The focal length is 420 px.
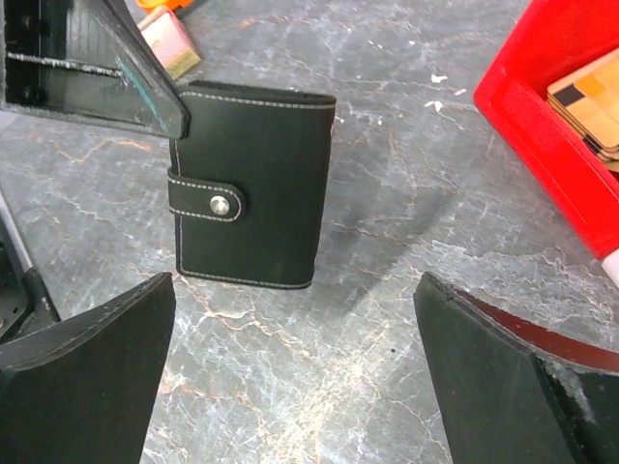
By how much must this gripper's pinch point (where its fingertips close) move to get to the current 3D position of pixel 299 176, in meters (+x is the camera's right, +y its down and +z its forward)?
(0.001, -0.044, 0.049)

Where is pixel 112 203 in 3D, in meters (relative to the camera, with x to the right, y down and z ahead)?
(-0.193, -0.028, 0.405)

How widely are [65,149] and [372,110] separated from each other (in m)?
0.37

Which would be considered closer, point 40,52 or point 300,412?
point 40,52

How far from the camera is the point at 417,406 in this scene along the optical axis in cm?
22.6

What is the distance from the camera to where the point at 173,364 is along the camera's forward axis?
0.981ft

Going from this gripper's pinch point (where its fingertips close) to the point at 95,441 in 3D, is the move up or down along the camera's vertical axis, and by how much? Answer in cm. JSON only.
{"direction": "down", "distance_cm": 2.9}

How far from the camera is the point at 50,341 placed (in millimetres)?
84

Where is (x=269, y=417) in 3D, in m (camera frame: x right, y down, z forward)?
(-0.025, 0.114, 0.256)

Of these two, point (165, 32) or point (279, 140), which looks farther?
point (165, 32)

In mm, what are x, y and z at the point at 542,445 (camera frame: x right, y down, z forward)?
(41, 37, 73)

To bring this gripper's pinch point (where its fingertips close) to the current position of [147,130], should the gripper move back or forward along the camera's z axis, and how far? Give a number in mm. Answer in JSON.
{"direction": "forward", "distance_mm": 33}

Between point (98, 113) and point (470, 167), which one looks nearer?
point (98, 113)

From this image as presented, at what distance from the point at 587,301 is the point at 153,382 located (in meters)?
0.21

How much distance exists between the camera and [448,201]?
266 millimetres

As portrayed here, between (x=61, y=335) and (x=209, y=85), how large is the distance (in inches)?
5.17

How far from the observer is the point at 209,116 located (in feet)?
0.60

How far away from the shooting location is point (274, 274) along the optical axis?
0.22 meters

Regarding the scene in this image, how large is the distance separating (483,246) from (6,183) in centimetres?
55.2

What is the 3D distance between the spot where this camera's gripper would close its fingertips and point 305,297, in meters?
0.13

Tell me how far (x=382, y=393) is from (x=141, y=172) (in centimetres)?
30.6

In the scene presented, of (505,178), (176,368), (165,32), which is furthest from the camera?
(165,32)

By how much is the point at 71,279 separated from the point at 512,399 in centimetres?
40.0

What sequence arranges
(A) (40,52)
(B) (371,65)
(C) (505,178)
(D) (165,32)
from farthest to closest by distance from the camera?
(D) (165,32) > (B) (371,65) > (C) (505,178) > (A) (40,52)

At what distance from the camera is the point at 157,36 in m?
0.46

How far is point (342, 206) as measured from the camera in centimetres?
29.6

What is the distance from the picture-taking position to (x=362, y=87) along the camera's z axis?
0.33 meters
